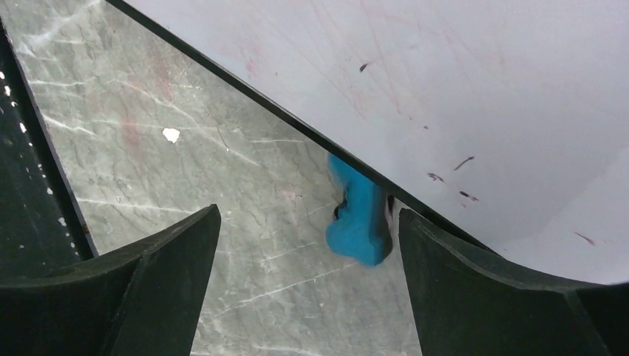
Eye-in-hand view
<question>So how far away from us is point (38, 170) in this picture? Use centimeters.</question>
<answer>Roughly 19.9 cm from the viewpoint.</answer>
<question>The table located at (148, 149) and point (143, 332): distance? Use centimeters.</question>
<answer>That's roughly 13.8 cm.</answer>
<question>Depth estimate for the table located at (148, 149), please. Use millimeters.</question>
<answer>I'd estimate 198 mm.</answer>
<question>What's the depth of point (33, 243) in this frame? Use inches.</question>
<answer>Somewhere near 8.0 in.</answer>
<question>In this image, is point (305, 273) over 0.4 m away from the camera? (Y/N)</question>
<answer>N</answer>
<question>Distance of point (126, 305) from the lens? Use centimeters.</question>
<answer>Estimated at 7.9 cm.</answer>
